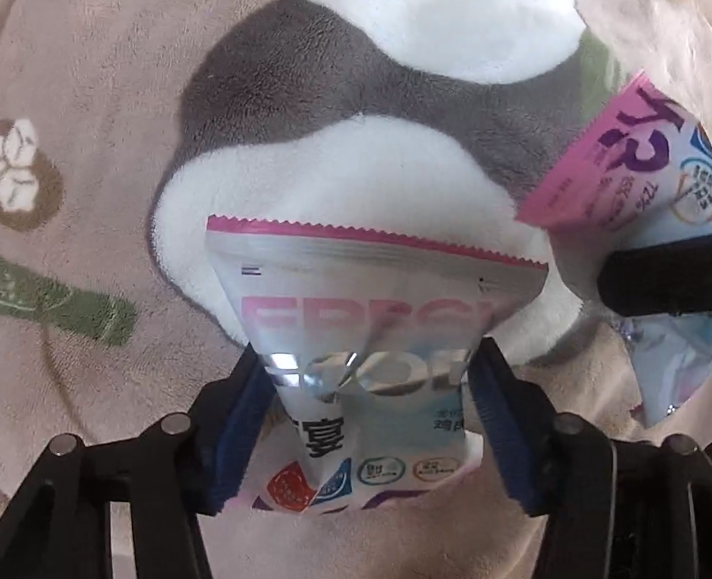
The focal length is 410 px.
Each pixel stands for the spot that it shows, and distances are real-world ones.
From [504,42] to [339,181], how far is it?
0.106 meters

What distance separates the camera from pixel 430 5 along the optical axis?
0.153 metres

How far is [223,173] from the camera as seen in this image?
0.476 feet

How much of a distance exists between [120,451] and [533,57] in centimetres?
21.9

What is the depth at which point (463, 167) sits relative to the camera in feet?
0.515

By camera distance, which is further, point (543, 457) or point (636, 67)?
point (636, 67)

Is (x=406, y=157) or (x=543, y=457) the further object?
(x=406, y=157)

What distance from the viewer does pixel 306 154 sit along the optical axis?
0.492ft

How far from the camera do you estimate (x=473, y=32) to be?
0.156 m

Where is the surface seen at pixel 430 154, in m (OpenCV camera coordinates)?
(0.030, -0.054, 0.155)

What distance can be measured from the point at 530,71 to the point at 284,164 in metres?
0.122

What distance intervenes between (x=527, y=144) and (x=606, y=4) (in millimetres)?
121

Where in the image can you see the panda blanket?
[56,75]

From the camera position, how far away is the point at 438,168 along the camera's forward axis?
156 millimetres

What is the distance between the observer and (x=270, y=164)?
148 millimetres

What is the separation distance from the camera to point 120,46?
0.448ft

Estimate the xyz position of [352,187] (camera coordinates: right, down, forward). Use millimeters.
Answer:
(-2, -39, 152)
